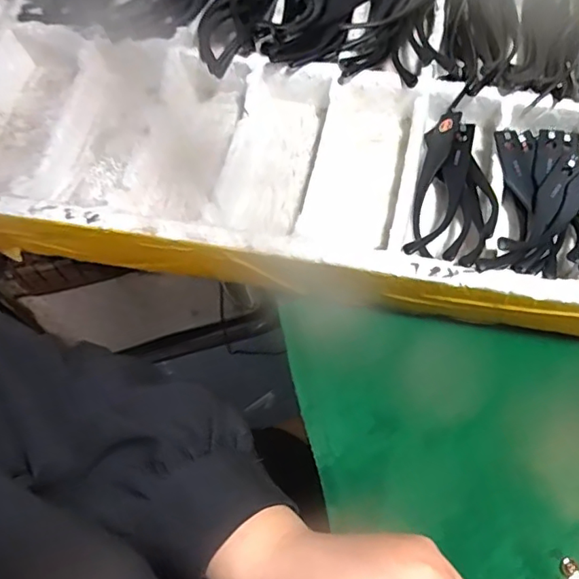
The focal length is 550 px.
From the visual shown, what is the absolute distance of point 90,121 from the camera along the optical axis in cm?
51.5

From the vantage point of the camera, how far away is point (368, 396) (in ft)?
1.240

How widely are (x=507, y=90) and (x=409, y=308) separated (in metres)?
0.193

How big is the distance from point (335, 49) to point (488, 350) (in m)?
0.276

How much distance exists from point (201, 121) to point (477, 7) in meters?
0.262

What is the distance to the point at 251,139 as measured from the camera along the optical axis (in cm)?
46.8

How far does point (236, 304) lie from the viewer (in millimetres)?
1175

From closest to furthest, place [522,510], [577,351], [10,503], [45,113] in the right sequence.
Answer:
[10,503], [522,510], [577,351], [45,113]

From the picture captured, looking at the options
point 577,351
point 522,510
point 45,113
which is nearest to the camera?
point 522,510

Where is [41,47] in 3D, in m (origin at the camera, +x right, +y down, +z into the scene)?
(-0.188, -0.190, 0.540)

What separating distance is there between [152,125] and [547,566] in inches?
17.65

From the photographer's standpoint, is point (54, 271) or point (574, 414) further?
point (54, 271)

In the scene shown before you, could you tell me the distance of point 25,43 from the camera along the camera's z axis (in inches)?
21.02

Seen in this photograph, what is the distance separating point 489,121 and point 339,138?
124mm

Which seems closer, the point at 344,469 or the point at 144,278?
the point at 344,469

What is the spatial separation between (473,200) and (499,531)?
242 mm

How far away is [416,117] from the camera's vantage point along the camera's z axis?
438 mm

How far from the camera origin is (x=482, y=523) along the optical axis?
1.082ft

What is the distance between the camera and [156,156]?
1.609ft

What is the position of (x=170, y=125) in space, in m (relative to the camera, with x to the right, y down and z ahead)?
(-0.085, -0.127, 0.500)

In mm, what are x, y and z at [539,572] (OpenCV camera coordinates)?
(162, 185, 307)

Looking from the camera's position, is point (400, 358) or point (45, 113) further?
point (45, 113)

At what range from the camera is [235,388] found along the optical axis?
3.995ft
